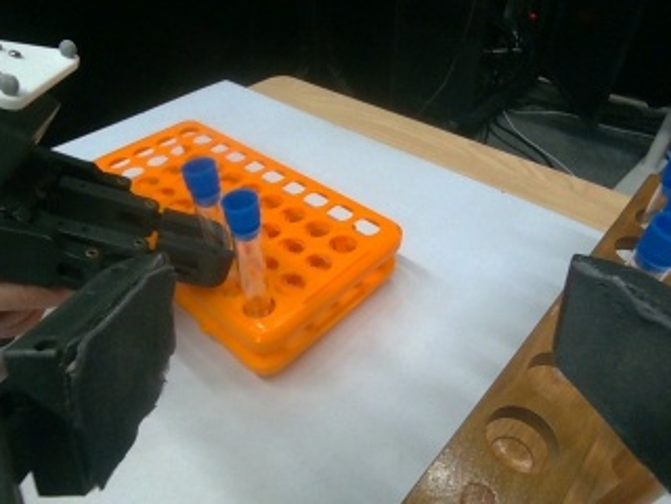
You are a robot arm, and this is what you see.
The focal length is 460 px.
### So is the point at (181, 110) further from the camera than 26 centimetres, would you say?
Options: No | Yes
Yes

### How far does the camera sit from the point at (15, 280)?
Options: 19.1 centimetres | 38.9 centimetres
19.1 centimetres

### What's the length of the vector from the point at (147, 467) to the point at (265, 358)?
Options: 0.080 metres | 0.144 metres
0.080 metres

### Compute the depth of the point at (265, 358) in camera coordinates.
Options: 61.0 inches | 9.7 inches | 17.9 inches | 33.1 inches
9.7 inches

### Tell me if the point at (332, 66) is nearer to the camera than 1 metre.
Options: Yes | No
No

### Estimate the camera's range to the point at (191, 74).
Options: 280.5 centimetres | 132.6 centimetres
132.6 centimetres

